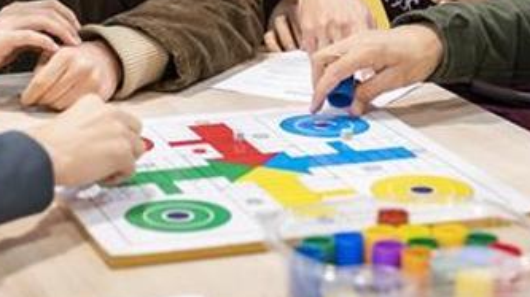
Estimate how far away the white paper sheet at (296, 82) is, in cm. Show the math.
Opposite edges: (227, 75), (417, 86)
Physical size ≈ 24.9 cm
Size in pixels = √((417 - 227)² + (86 - 75)²) = 190 px
Focal length ≈ 1450 px
Distance from the camera = focal length × physical size / size in pixels = 1450 × 24.9 / 190 = 190.0 cm
